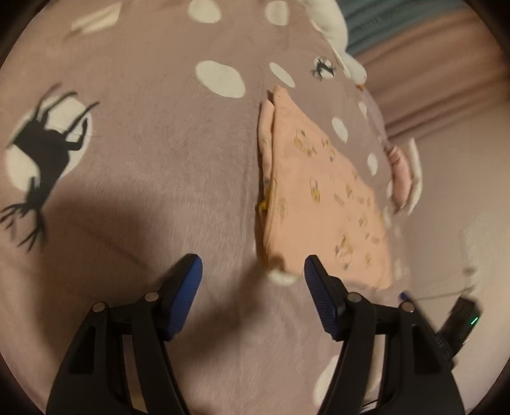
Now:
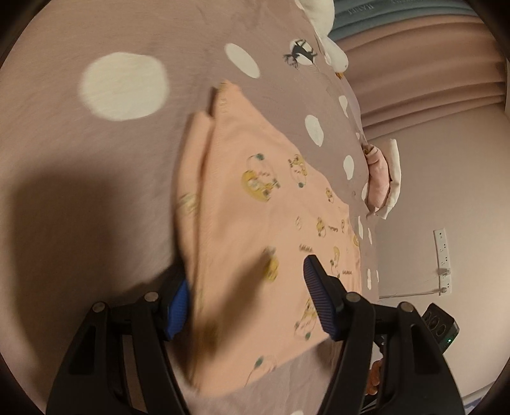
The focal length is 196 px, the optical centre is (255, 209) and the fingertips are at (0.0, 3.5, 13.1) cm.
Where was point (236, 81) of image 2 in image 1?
[282, 86]
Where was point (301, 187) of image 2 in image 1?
[332, 161]
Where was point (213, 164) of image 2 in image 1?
[278, 127]
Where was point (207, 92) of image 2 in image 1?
[266, 92]
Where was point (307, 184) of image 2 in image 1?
[336, 162]
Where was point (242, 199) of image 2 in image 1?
[295, 152]
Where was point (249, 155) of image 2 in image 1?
[297, 129]
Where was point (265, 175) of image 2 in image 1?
[307, 144]
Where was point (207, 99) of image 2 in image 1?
[267, 96]
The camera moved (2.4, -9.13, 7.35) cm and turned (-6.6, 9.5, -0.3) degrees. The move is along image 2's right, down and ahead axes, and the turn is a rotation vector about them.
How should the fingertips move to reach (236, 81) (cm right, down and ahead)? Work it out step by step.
Same point in image 1: (282, 86)
Lens distortion: too large to triangulate
Estimated depth ≈ 20.6 cm
Right of the camera ≈ -2.4 cm
Down from the camera ≈ -16.0 cm
Offset = (right, down, depth) − fingertips = (-2.4, -16.0, 20.6) − (0.0, 3.5, 13.1) = (-2.4, -19.5, 7.5) cm
Is that point where the fingertips would close? no
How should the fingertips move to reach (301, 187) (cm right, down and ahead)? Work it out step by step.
Same point in image 1: (332, 161)
Lens distortion: too large to triangulate
Estimated depth ≈ 23.7 cm
Right of the camera = (x − centre x) × depth ÷ focal length = (301 − 255) × 23.7 ÷ 196 = 5.6 cm
Down from the camera = (y − centre y) × depth ÷ focal length = (187 − 209) × 23.7 ÷ 196 = -2.7 cm
Offset = (right, down, depth) − fingertips = (5.6, -2.7, 23.7) − (0.0, 3.5, 13.1) = (5.6, -6.2, 10.6) cm
Is that point where the fingertips would close? no
